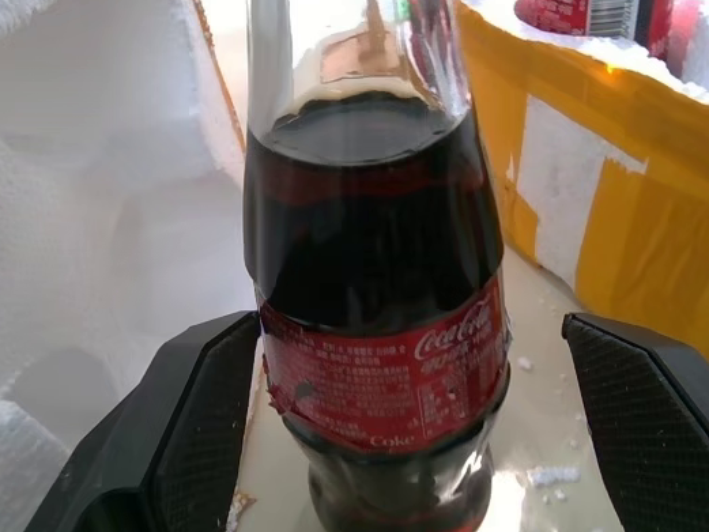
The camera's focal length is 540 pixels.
Prompt: Depth-wise, point column 528, row 138 or the bottle near column 377, row 370: which comes first? Tell me briefly.
Response: Closer: the bottle near column 377, row 370

Prompt: How far away does point column 592, row 124 sit from the point where this was shot? Tell me briefly.
Response: Roughly 6.8 in.

Prompt: does the camera sit more than 8 in from point column 404, row 244
Response: Nope.

Prompt: I'd like to know which is nearer the camera: point column 531, row 456 or point column 679, row 368. Tell me briefly.
Response: The closer one is point column 679, row 368.

Prompt: Along the optical axis, what's the offset from point column 157, row 523 to point column 622, row 485? Tell me briefly.
Response: Around 0.8 in deeper.

Prompt: If you measured straight from point column 404, row 244 to the bottle near column 377, row 370 with a ruler, what would you get? Tell me briefly.
Response: The distance is about 0.9 in.

